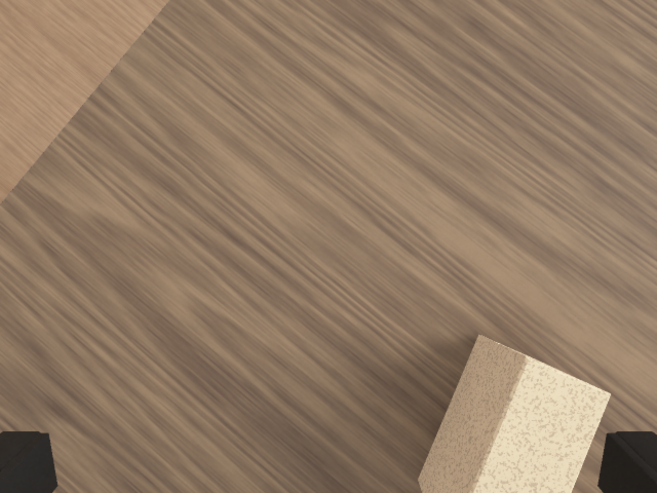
* **more distant: the surface at (224, 48) or the box at (512, 426):** the surface at (224, 48)
* **the surface at (394, 413) ↔ the box at (512, 426) distance:** 6.4 centimetres
* **the surface at (179, 442) range from camera:** 19.8 centimetres
* **the surface at (388, 196) distance from lens:** 20.1 centimetres
* **the surface at (388, 196) ↔ the surface at (179, 442) distance:** 15.4 centimetres
* **camera range to the surface at (110, 490):** 19.8 centimetres
* **depth at the surface at (195, 449):** 19.8 centimetres
* **depth of the surface at (394, 413):** 19.5 centimetres
